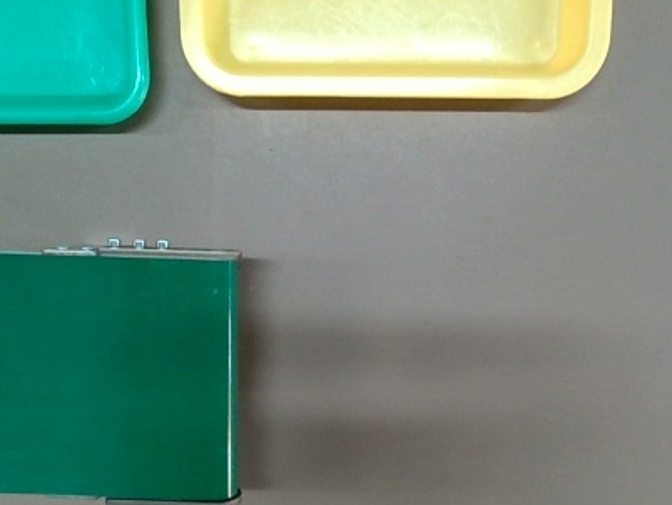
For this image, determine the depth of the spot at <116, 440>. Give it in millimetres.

391

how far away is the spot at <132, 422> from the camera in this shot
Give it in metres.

0.39

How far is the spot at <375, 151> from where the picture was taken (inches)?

17

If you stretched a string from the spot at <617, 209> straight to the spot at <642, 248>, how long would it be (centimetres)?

3

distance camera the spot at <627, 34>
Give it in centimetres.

43

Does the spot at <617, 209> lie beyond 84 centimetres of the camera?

nope

